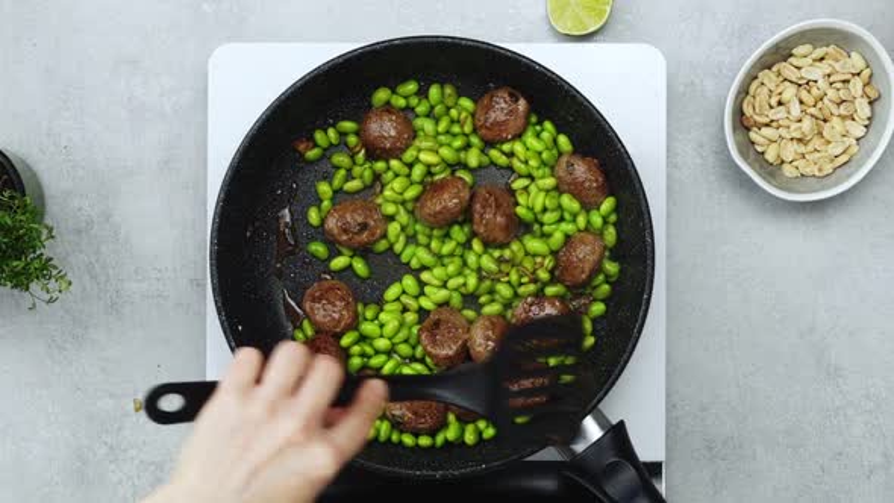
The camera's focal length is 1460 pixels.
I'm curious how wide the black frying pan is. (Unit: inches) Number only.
11.6
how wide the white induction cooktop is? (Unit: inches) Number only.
12.4
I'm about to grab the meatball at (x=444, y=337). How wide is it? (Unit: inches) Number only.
1.3
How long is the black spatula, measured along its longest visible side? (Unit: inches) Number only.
9.9
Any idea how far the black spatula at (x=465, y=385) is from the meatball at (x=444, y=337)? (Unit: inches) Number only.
5.8
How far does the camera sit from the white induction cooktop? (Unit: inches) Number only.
39.5
